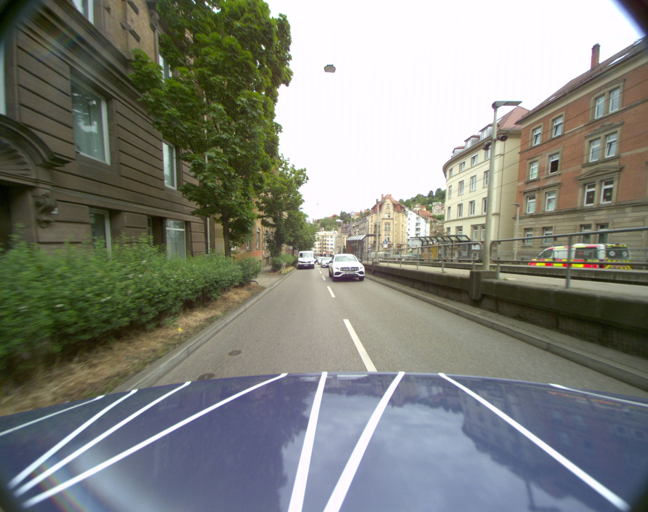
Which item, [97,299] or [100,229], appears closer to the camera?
[97,299]

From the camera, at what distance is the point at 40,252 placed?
4.80 m

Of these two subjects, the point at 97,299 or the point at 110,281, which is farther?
the point at 110,281

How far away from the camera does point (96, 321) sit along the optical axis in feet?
8.43

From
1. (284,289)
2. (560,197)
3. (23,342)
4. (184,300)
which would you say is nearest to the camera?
(23,342)

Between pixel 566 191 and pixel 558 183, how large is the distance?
127 cm

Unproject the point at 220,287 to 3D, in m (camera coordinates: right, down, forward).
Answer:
(-2.65, 0.74, 5.75)

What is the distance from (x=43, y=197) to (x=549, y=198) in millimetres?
32937

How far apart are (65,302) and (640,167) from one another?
94.7ft

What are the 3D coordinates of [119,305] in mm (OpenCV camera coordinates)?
(-2594, 595, 2864)

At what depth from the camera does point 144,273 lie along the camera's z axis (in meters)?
3.61

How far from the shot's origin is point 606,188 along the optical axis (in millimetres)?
17832

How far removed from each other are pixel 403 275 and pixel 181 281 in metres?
8.28

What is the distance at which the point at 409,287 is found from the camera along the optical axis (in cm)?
943

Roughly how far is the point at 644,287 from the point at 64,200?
18.7m

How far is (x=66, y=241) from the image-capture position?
5.25m

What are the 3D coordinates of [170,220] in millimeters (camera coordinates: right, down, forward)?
(-6203, -1516, 9122)

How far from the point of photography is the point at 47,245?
16.1 feet

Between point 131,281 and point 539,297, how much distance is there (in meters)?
6.52

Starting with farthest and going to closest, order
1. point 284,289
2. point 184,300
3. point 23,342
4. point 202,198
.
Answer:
1. point 284,289
2. point 202,198
3. point 184,300
4. point 23,342

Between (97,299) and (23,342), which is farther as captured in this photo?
(97,299)

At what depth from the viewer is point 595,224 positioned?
18.3 metres

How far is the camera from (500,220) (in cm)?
2834
